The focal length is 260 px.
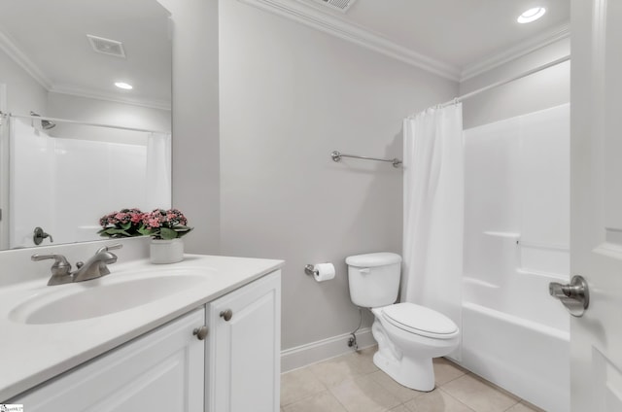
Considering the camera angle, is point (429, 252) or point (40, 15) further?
point (429, 252)

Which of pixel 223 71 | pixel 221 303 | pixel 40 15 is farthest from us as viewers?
pixel 223 71

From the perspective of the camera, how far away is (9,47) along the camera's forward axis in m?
0.86

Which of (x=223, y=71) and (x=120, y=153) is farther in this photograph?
(x=223, y=71)

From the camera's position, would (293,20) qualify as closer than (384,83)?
Yes

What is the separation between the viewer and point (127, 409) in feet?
1.75

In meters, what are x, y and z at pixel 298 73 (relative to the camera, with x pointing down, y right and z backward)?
(-0.89, -0.08, -1.71)

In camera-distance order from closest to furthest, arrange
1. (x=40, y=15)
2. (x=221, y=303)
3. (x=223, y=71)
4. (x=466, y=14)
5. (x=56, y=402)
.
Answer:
(x=56, y=402)
(x=221, y=303)
(x=40, y=15)
(x=223, y=71)
(x=466, y=14)

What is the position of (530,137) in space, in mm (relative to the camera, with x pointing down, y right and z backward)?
(-514, 1644, -1925)

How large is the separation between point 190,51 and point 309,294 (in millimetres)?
1634

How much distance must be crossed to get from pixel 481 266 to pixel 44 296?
8.69 feet

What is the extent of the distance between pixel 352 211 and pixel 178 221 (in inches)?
46.1

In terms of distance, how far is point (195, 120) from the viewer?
1421 mm

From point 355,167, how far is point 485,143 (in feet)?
3.90

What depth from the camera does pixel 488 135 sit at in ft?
7.06

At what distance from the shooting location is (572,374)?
566 mm

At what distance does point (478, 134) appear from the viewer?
7.23 feet

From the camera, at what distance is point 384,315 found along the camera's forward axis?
1.60 meters

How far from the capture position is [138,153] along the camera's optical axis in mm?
1203

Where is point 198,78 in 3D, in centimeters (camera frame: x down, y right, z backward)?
(-71, -63, -143)

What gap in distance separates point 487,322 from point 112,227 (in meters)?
2.13

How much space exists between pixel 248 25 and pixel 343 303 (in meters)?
1.94

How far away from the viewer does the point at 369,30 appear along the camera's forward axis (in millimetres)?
1914
